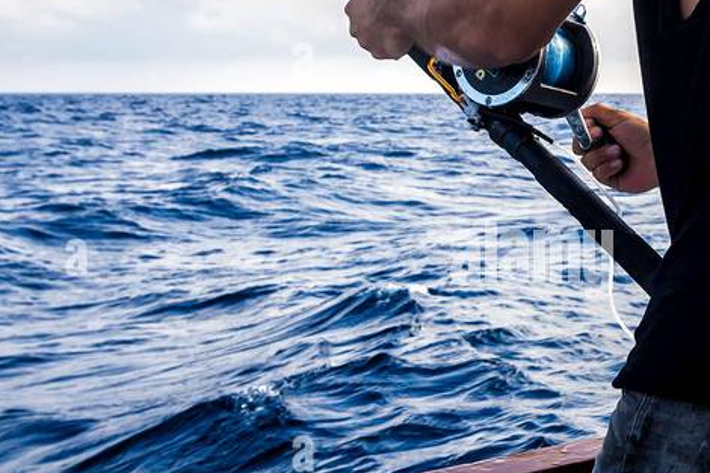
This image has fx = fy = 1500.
the fishing rod @ (469, 88) distance to camera: 1.7 meters
